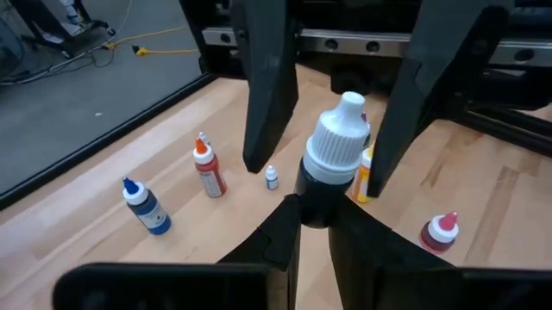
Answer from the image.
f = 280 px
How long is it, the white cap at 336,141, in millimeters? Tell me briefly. Best guess, 28 mm.
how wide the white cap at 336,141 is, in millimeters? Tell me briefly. Something like 14 mm.
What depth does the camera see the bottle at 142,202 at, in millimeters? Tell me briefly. It's 366 mm away.
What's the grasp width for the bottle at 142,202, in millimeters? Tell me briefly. The bottle at 142,202: about 33 mm.
